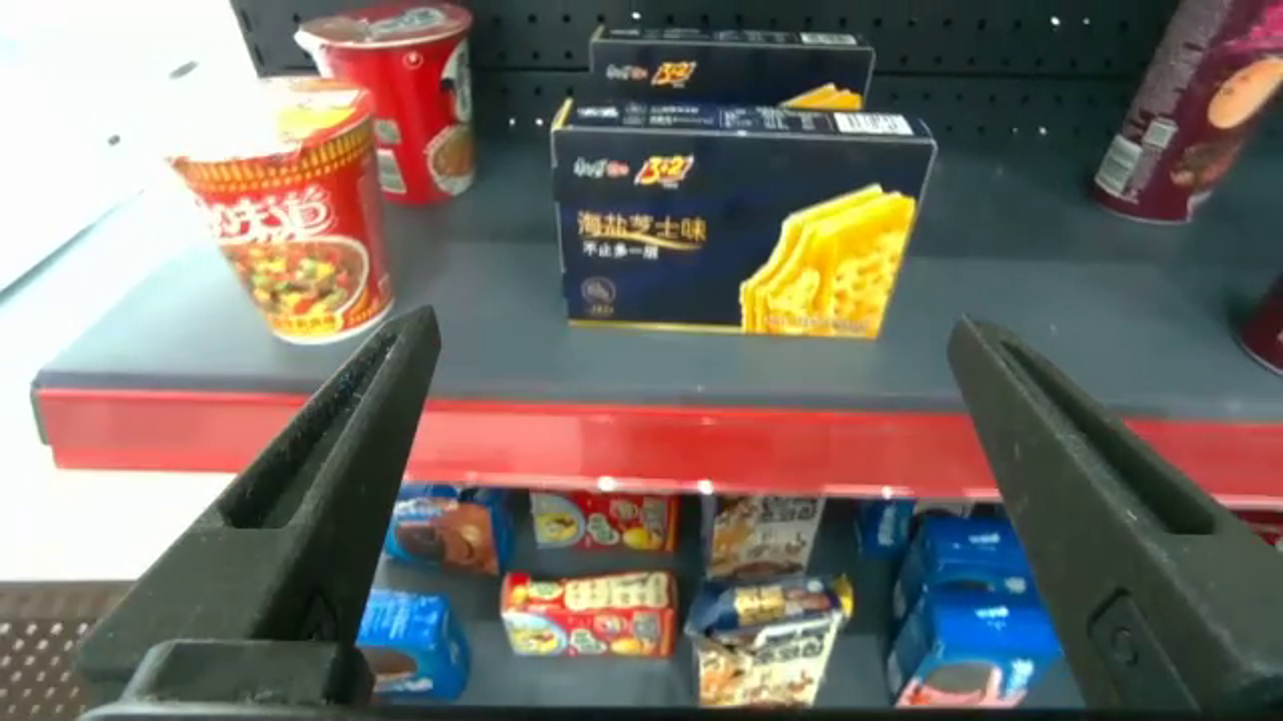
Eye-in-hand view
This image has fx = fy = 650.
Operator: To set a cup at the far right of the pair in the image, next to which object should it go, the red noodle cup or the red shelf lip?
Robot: the red shelf lip
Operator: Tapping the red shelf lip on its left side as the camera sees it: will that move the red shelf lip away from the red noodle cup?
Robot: yes
